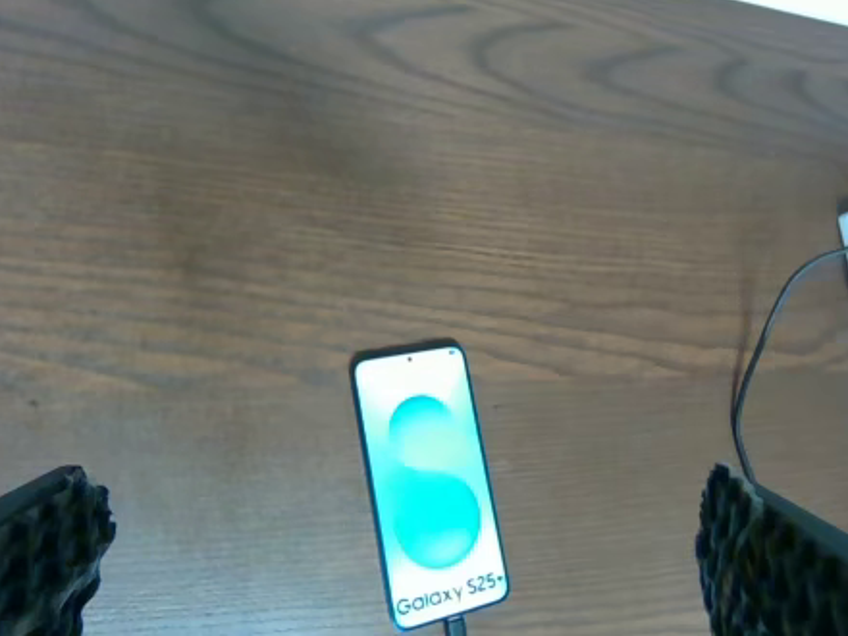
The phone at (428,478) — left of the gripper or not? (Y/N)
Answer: N
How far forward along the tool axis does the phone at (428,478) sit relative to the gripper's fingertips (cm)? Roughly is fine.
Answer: 22cm
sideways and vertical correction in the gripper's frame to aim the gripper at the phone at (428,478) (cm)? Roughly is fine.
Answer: right by 1cm, down by 20cm
